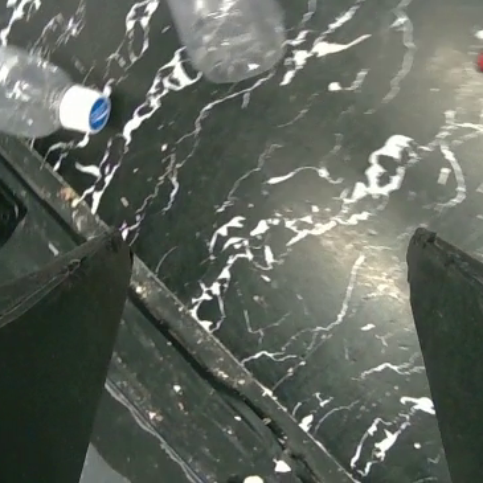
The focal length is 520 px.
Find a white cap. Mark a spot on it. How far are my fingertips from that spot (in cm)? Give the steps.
Where the fingertips would meet: at (266, 241), depth ≈ 14.9 cm
White cap: at (84, 107), depth ≈ 35.8 cm
Forward = object depth - fingertip depth = 35.8 - 14.9 = 20.9 cm
Right of the fingertips ≈ -12.8 cm
Down from the fingertips ≈ -6.4 cm
Straight-line distance = sqrt(forward^2 + right^2 + down^2) = sqrt(20.9^2 + (-12.8)^2 + (-6.4)^2) = 25.3 cm
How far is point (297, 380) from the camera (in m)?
0.370
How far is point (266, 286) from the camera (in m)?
0.371
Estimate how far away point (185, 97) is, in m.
0.376
